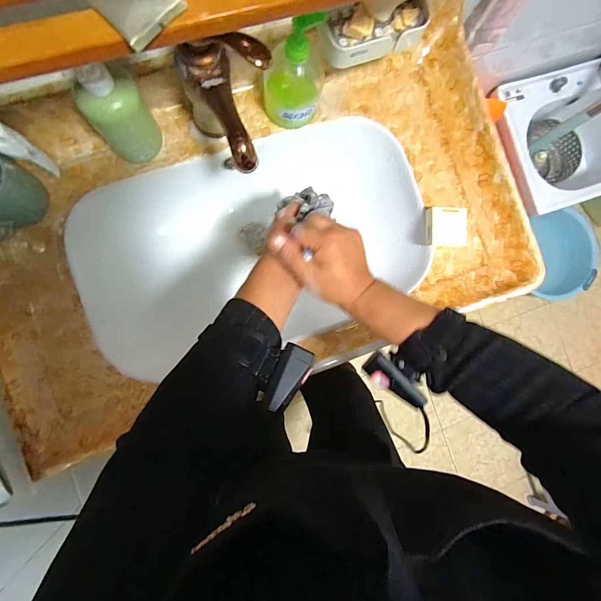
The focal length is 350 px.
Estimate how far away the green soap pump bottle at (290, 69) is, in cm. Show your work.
Opposite edges: (298, 16), (288, 128)
Actual span ≈ 15.4 cm
Span in the image = √((298 − 288)² + (128 − 16)²) = 112 px
Depth = focal length × actual span ÷ span in the image = 350 × 15.4 ÷ 112 = 48.1 cm
